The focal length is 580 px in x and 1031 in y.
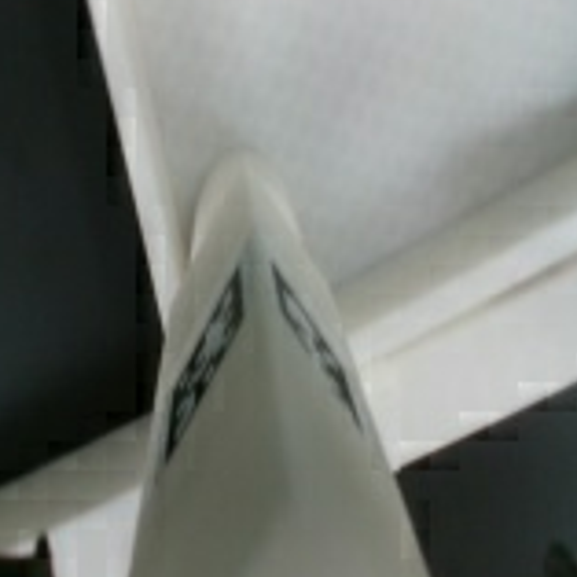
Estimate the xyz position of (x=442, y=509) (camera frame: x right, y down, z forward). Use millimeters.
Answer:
(57, 46, 219)

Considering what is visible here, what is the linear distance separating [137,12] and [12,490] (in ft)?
0.330

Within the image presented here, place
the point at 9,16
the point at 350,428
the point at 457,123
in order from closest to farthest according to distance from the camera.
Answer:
the point at 350,428, the point at 9,16, the point at 457,123

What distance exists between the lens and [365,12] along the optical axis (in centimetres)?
18.5

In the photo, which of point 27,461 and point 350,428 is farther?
point 27,461

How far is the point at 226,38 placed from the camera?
0.181m

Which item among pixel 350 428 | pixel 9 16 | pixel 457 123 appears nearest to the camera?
pixel 350 428

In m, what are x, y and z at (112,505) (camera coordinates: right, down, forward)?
(-0.053, 0.037, 0.172)

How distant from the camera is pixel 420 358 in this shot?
17.7 cm

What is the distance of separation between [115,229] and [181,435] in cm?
10.4

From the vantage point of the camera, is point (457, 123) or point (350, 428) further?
point (457, 123)

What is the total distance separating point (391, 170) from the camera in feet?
0.639

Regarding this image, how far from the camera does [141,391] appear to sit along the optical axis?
0.651ft

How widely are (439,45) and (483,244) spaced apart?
0.126 ft

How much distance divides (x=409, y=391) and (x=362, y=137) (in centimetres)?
4.9

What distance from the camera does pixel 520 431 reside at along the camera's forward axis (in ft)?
0.712

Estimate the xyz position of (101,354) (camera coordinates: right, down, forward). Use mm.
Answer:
(-64, 13, 195)

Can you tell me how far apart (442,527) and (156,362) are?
0.112 metres

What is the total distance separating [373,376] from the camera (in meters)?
0.177

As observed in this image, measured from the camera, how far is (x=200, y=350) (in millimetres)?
93

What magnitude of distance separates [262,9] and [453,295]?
7.7 centimetres

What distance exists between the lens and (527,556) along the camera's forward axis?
22.7cm

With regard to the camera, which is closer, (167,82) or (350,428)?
(350,428)
